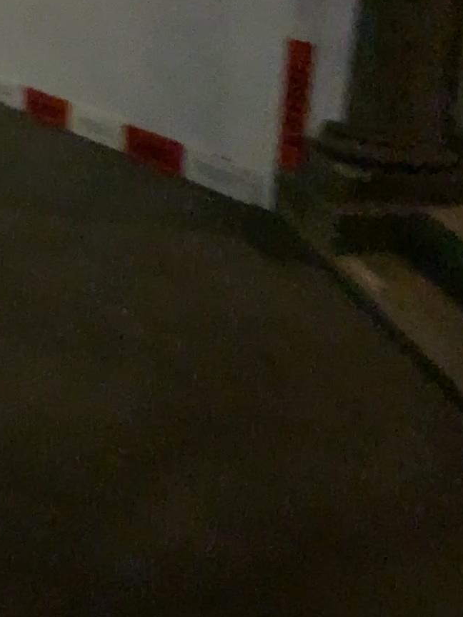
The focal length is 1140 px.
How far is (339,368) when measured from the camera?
126 inches

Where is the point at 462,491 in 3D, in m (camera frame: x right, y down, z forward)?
(0.52, 0.41, 2.64)

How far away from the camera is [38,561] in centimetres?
229

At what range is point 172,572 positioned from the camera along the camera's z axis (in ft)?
7.53

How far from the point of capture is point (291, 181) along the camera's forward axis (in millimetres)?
4253

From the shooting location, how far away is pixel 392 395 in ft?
10.1

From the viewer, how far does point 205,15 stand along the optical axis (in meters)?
4.70

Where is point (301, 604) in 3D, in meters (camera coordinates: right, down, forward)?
(0.13, 0.56, 2.23)

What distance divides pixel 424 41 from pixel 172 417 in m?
1.71

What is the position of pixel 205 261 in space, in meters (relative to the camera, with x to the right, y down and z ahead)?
(-0.09, -0.16, 3.94)

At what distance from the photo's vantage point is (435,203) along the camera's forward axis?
4.02 metres

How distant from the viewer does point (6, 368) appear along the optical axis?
10.1 feet

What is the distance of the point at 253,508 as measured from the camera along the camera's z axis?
253 cm
